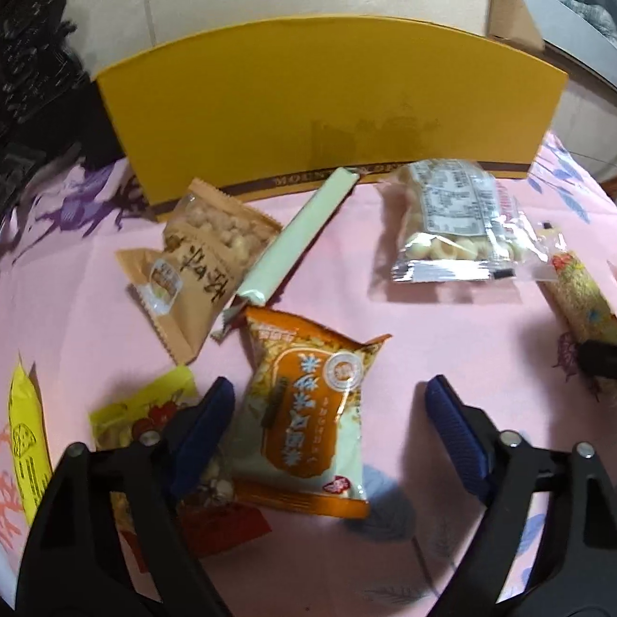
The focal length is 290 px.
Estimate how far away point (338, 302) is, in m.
0.143
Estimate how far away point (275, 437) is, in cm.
9.6
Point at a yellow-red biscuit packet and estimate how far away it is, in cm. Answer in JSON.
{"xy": [149, 418], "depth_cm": 9.1}
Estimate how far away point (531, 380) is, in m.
0.117
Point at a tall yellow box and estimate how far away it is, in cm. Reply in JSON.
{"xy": [329, 99], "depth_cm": 13.5}
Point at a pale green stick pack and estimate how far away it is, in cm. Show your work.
Location: (299, 238)
Edge pixels: (271, 244), (296, 263)
Size in the image = √((296 - 271)² + (263 - 244)²) = 31 px
Real size ≈ 1.4 cm
Distance from the camera = focal length × real size / size in the image = 290 × 1.4 / 31 = 13.1 cm
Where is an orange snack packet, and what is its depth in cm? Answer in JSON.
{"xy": [309, 413], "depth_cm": 9.8}
